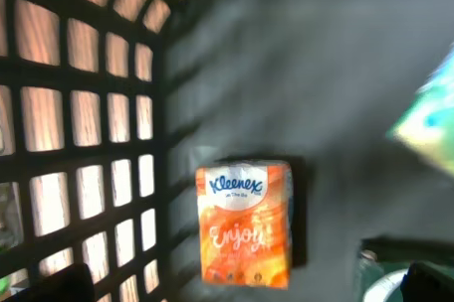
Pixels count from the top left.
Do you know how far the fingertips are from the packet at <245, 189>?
4in from the fingertips.
